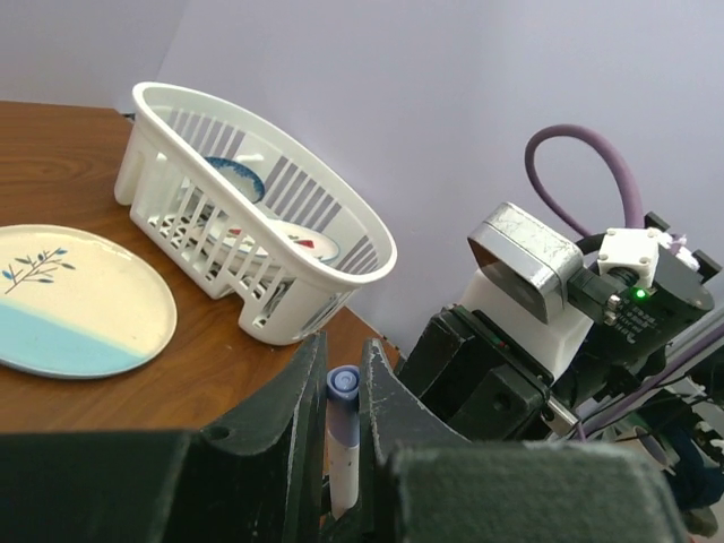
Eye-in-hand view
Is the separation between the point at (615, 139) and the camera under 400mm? No
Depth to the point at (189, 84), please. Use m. 0.84m
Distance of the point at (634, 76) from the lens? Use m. 0.62m
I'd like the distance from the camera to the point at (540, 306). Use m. 0.18m
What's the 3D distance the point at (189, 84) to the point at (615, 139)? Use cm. 75cm
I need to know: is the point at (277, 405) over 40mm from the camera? Yes
